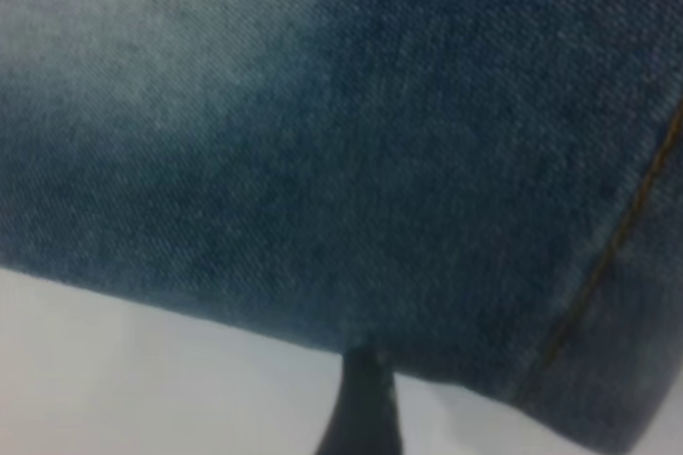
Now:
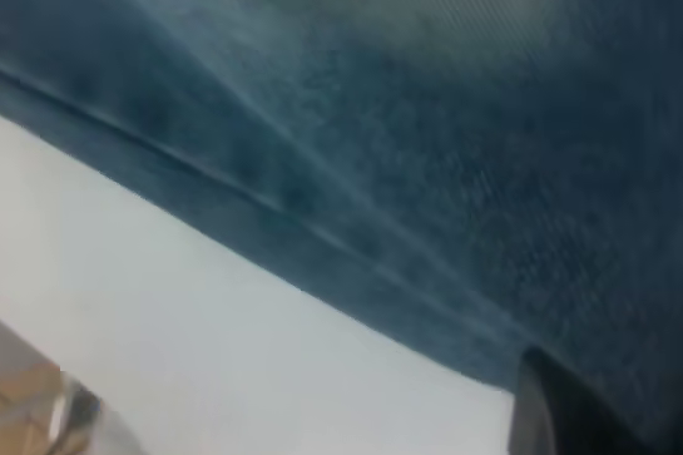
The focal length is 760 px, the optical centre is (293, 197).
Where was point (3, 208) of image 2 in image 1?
out of view
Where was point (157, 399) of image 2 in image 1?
out of view
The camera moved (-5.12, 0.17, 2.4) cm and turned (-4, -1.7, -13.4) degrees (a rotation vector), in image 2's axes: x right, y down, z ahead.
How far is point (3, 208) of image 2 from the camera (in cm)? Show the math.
Match in image 1: out of view, so can't triangulate
Estimated depth ≈ 24.2 cm
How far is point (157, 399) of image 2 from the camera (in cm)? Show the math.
Match in image 1: out of view, so can't triangulate
Estimated depth ≈ 21.9 cm
